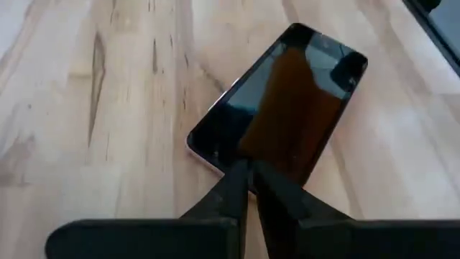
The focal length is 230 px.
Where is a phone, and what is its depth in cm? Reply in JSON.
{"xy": [269, 122], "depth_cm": 14.1}
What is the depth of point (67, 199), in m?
0.12
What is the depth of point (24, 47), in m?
0.16
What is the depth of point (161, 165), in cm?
13.1
